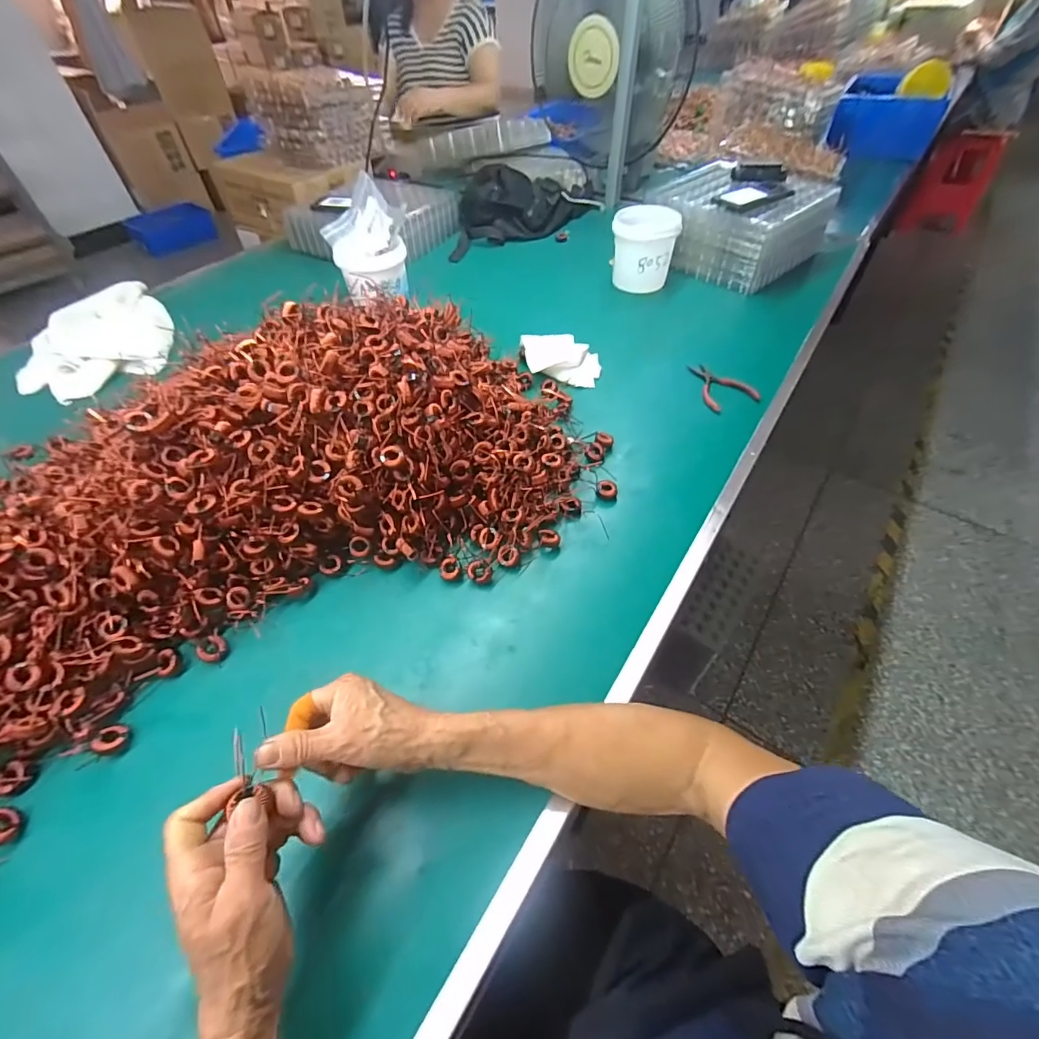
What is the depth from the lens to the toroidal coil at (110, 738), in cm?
42.8
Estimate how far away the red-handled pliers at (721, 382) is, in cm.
73.2
